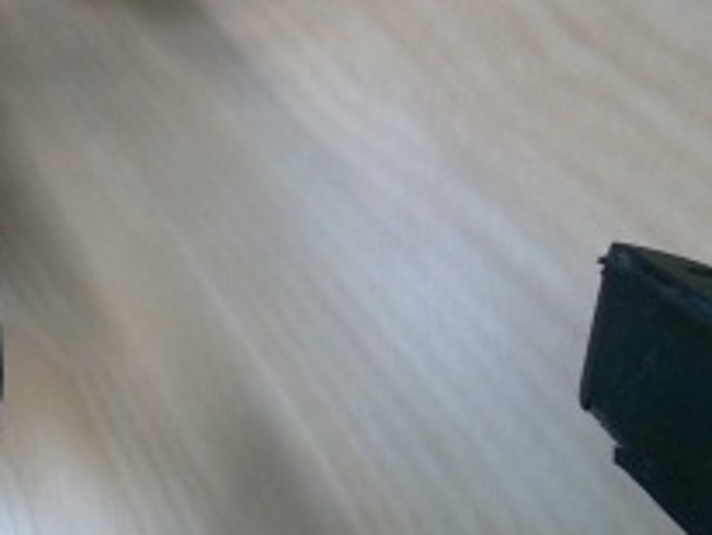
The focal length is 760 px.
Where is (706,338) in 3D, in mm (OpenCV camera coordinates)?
(35, 7, 84)

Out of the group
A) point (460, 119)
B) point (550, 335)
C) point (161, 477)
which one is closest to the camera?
point (161, 477)

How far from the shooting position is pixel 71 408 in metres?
0.180

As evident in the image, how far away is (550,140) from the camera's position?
0.230m

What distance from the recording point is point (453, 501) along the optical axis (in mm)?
175

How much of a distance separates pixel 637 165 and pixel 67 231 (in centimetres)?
16.1

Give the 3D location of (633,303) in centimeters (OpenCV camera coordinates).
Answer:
(3.1, 0.4, 9.4)

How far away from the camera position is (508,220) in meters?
0.215

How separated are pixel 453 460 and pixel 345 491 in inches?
1.01

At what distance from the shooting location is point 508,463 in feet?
0.591

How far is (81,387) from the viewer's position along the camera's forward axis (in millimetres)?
183

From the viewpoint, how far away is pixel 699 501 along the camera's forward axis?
8.6 cm

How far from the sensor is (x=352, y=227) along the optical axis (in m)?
0.212

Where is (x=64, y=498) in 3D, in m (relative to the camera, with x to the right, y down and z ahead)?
(-0.068, 0.054, 0.169)

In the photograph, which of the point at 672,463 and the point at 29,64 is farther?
the point at 29,64

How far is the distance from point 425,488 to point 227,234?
0.084 metres

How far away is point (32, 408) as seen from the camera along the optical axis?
17.9 centimetres

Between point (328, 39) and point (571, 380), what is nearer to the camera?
point (571, 380)

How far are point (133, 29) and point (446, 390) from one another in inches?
6.35

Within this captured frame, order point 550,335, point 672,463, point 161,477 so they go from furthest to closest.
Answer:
point 550,335 > point 161,477 > point 672,463

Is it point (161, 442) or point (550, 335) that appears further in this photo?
point (550, 335)

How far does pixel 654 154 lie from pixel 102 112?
16.3 centimetres

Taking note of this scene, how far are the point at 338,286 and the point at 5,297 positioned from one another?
0.091m
